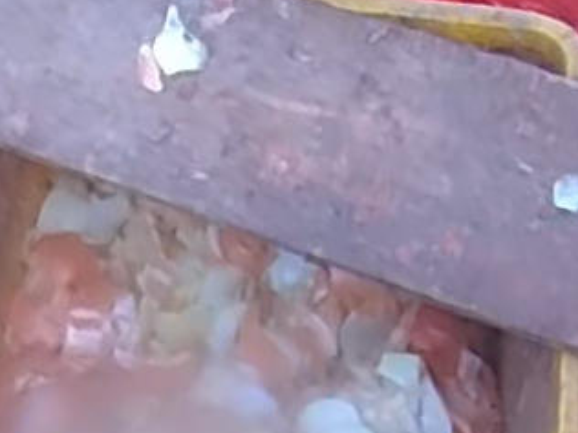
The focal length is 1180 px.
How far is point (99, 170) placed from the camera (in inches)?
25.05

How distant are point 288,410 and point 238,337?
59 millimetres

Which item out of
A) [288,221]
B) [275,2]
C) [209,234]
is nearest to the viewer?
[288,221]

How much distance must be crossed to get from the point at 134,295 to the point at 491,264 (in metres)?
0.248

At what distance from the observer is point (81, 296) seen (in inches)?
30.23

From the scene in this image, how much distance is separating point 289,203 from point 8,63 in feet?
0.604

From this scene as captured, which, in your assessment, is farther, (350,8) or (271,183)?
(350,8)

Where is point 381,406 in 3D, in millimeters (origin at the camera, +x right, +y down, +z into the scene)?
(57, 119, 743)

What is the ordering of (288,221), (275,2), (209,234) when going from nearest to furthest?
(288,221) → (275,2) → (209,234)

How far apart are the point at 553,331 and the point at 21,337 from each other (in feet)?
1.150

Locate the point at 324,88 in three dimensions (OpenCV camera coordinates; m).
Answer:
(0.020, -0.071, 0.659)

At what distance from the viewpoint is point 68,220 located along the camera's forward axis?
80.3 centimetres

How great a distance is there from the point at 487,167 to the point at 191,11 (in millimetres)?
194

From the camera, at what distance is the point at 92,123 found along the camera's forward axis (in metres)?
0.645

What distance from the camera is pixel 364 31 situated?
0.684 meters

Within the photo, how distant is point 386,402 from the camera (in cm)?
74.4

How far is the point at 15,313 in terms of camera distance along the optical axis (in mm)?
774

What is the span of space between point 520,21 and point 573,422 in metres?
0.247

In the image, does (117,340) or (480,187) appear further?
(117,340)

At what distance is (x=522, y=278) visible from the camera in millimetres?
603

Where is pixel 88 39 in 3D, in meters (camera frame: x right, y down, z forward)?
(-0.115, -0.102, 0.672)

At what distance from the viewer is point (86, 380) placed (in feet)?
2.365

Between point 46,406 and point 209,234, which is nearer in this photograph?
point 46,406
